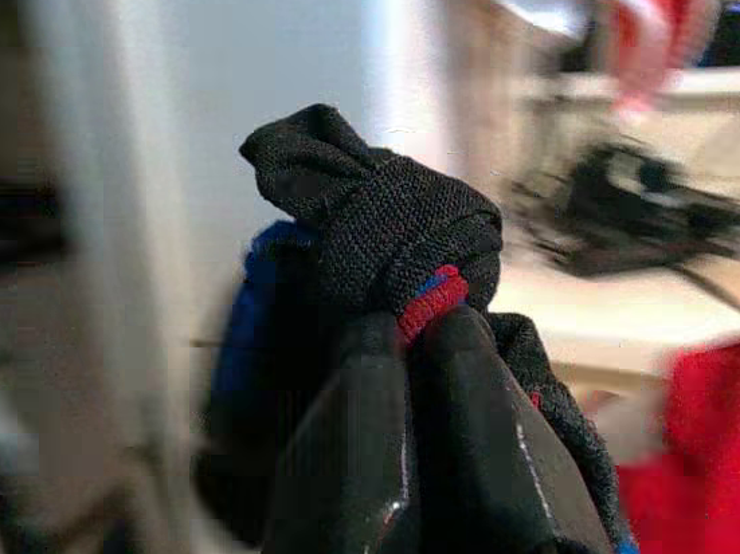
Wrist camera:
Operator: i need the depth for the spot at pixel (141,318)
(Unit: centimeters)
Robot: 31.0
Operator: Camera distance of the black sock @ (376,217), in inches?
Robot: 3.7
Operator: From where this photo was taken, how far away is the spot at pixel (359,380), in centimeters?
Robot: 6.8
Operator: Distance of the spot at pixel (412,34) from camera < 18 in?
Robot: Yep.
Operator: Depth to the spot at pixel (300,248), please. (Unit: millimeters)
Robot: 104
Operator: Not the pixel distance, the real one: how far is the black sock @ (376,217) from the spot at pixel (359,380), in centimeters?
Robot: 3.5
